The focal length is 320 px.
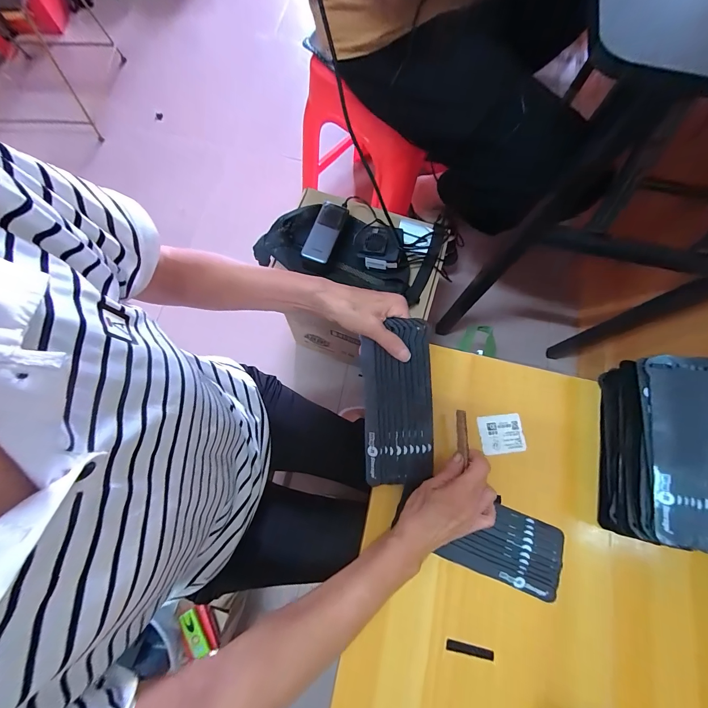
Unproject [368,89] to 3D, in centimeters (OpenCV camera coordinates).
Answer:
(2.5, -46.3, 55.9)

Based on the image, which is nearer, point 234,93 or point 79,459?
point 79,459

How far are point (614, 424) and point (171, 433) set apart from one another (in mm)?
515

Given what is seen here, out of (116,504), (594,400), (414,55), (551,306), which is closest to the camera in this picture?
(116,504)

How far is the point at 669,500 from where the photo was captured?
1.106ft

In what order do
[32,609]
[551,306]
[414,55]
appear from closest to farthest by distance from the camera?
[32,609], [414,55], [551,306]

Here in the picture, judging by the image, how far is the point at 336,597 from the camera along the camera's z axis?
29.8cm

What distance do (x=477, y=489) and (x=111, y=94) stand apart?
1840mm

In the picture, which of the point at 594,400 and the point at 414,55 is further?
the point at 414,55

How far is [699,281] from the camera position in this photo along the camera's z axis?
1.889ft

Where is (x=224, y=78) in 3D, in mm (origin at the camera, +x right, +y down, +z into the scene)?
(-520, -1110, 1287)

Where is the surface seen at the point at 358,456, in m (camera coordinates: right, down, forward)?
(0.007, 0.168, 0.524)

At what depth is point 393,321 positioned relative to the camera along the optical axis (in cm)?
34.3

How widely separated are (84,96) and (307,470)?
1.643 metres

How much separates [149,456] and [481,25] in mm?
744

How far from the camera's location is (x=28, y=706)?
0.164 m

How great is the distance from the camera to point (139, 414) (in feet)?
0.731

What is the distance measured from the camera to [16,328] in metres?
0.151

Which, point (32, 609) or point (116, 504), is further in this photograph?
point (116, 504)

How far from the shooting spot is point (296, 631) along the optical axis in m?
0.280

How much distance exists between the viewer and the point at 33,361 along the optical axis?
0.490 ft

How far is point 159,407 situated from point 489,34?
729 millimetres

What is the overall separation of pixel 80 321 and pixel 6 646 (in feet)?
0.534
